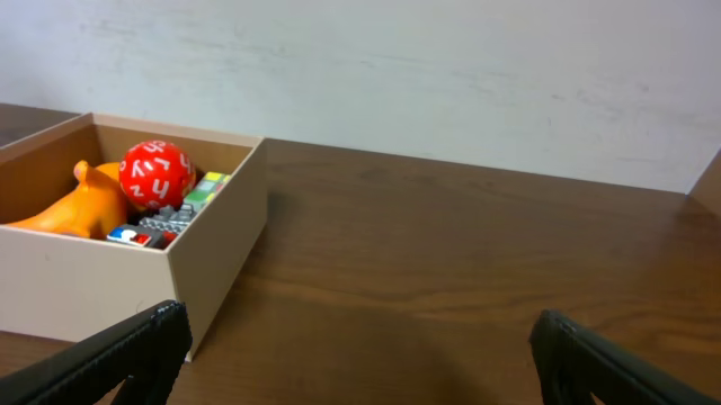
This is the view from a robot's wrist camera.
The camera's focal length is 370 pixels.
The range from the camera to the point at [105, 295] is 23.0 cm.
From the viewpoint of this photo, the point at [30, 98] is 60.9 cm away.
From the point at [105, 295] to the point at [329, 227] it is 23.2 cm.
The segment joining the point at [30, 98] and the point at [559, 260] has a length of 84.0 cm.
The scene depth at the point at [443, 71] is 54.6 cm.
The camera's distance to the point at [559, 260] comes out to 41.7 cm.
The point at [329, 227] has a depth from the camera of 42.1 cm.
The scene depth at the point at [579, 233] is 47.4 cm.
